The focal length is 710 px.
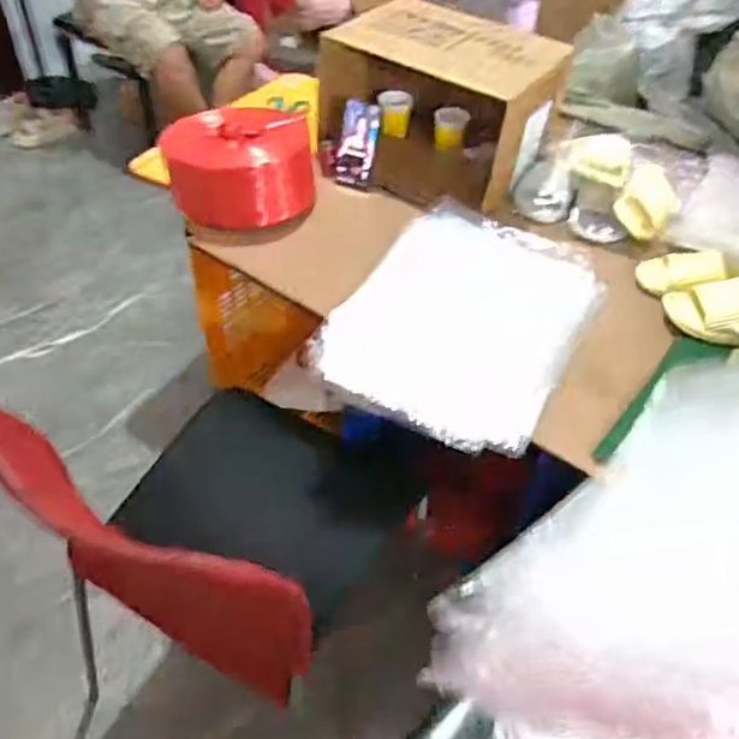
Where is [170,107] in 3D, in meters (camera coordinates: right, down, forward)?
(-0.744, -0.977, 2.635)

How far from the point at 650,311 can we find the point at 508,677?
860mm

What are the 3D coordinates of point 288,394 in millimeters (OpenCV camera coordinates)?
(-230, 72, 2020)

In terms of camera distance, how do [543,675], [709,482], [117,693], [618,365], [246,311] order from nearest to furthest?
1. [543,675]
2. [709,482]
3. [618,365]
4. [117,693]
5. [246,311]

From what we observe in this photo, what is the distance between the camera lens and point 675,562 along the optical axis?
22.03 inches

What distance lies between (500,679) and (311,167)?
111.6 cm

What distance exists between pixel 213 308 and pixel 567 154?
3.118ft

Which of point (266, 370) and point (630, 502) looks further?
point (266, 370)

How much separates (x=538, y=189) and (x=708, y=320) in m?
0.42

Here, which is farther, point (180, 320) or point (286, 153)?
point (180, 320)

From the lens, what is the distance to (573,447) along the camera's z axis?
3.331 feet

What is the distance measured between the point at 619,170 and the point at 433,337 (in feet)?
1.86

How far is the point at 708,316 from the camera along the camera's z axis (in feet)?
3.89

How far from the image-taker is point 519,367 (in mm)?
1098

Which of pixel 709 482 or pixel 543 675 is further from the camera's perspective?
pixel 709 482

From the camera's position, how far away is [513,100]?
128.7 cm

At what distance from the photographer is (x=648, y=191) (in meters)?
1.42

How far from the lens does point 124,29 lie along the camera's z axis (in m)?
2.34

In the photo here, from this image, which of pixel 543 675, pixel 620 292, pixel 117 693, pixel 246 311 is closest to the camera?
pixel 543 675

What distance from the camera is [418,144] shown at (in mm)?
1564

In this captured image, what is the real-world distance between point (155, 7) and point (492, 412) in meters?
2.08

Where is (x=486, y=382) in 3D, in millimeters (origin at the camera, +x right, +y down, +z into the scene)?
(177, 20, 1083)

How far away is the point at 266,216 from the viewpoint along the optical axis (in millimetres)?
1382
